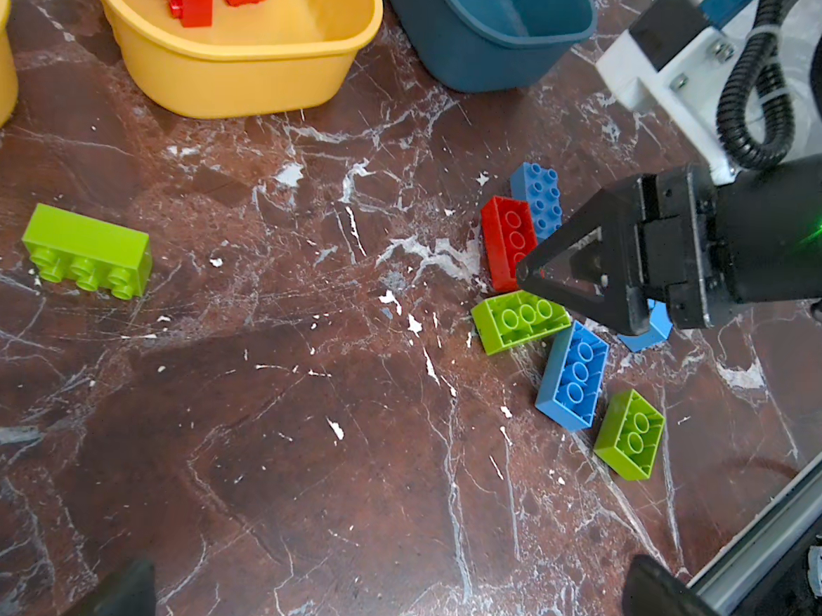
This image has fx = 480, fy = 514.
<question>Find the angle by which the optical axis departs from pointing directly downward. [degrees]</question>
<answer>34</answer>
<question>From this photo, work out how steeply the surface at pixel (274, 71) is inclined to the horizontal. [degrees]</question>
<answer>80</answer>
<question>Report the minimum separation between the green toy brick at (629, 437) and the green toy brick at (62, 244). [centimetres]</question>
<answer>28.9</answer>
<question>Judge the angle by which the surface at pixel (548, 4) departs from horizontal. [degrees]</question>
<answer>85</answer>
